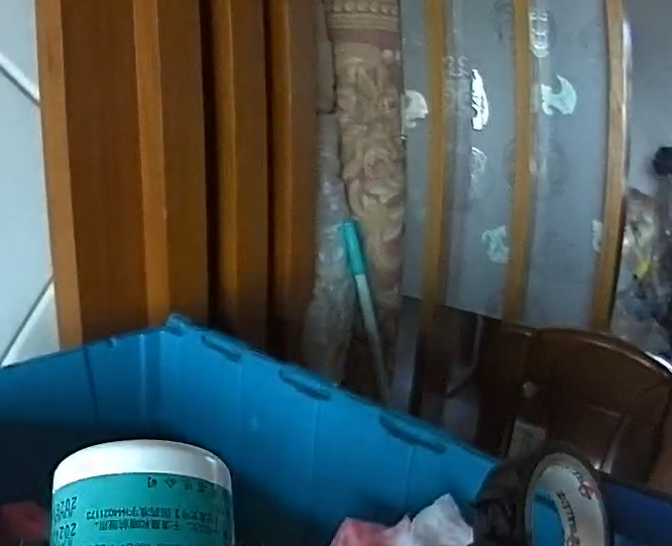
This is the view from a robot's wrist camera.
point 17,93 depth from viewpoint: 72cm
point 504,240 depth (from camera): 142cm
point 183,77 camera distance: 78cm
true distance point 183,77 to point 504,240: 88cm
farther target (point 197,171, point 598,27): point 598,27
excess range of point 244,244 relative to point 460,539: 58cm
